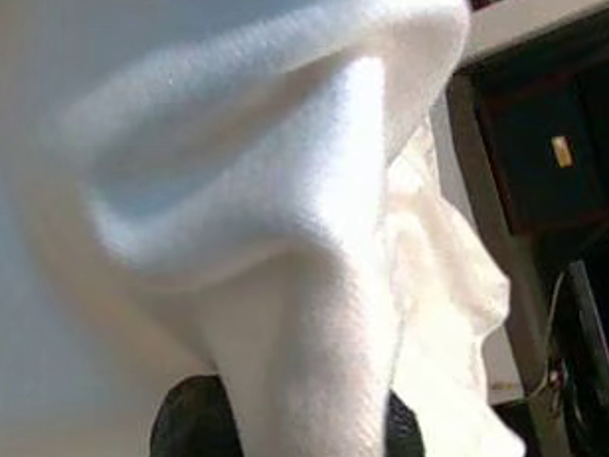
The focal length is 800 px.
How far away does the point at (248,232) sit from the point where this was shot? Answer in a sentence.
In this image, the depth of the point at (248,232) is roughly 7.0 centimetres.
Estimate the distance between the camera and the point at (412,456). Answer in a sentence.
Along the camera's viewing axis, the point at (412,456) is 6.4 centimetres out.
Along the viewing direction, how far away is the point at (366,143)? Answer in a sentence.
The point at (366,143) is at a depth of 7.2 centimetres.
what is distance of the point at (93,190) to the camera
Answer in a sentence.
The depth at the point at (93,190) is 8.9 centimetres.
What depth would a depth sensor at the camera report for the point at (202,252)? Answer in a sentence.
The depth at the point at (202,252) is 7.5 centimetres.
